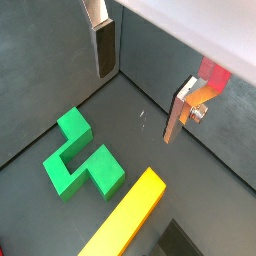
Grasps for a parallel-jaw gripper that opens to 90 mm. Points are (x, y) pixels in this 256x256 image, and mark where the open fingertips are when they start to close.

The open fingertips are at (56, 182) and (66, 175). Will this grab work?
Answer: No

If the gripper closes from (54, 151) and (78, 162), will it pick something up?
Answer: Yes

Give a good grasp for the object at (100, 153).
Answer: [[49, 191], [73, 168]]

